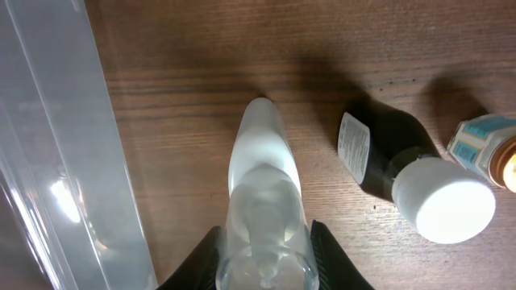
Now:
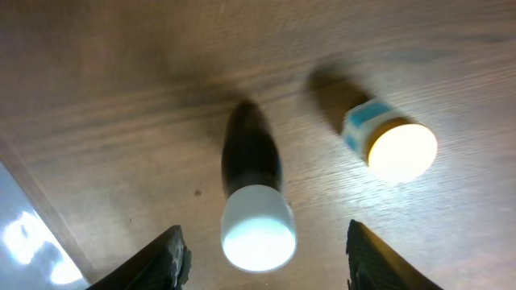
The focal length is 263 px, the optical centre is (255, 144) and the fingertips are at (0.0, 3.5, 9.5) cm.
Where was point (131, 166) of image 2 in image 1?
[229, 139]
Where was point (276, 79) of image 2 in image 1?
[400, 78]
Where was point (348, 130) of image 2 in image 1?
[462, 140]
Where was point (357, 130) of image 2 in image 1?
[480, 138]
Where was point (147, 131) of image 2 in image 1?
[263, 107]
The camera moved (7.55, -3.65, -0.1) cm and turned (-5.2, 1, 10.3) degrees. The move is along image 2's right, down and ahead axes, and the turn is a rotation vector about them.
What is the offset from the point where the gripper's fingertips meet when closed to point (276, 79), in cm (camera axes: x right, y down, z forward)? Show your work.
In image 1: (400, 78)
Lens distortion: small
Without the rotation = (400, 78) rotated by (5.2, -1, -10.3) degrees = (382, 27)
Parallax in x = 382 - 276 = 106 px
Pixels from centre = 382 - 255 = 127 px
Depth = (focal length * move right - pixels from centre * move ahead) / parallax = (263 * 7.55 - 127 * (-0.1)) / 106 = (1985.65 - (-12.7)) / 106 = 1998.35 / 106 = 18.9 cm
Right of the camera = (x - centre x) * depth / focal length = (276 - 255) * 18.9 / 263 = 1.5 cm
Down from the camera = (y - centre y) * depth / focal length = (79 - 144) * 18.9 / 263 = -4.7 cm
From the fingertips = (right, down, depth) - fingertips = (1.5, -4.7, 18.9) - (0.0, 3.5, 9.5) = (1.5, -8.2, 9.4) cm
Between the fingers? no
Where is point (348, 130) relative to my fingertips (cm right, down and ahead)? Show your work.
In image 1: (462, 140)
Lens distortion: small
Without the rotation = (462, 140) rotated by (5.2, -1, -10.3) degrees = (451, 80)
Parallax in x = 451 - 348 = 103 px
Pixels from centre = 451 - 255 = 196 px
Depth = (focal length * move right - pixels from centre * move ahead) / parallax = (263 * 7.55 - 196 * (-0.1)) / 103 = (1985.65 - (-19.6)) / 103 = 2005.25 / 103 = 19.5 cm
Right of the camera = (x - centre x) * depth / focal length = (348 - 255) * 19.5 / 263 = 6.9 cm
Down from the camera = (y - centre y) * depth / focal length = (130 - 144) * 19.5 / 263 = -1.0 cm
From the fingertips = (right, down, depth) - fingertips = (6.9, -1.0, 19.5) - (0.0, 3.5, 9.5) = (6.9, -4.5, 10.0) cm
Between the fingers? no
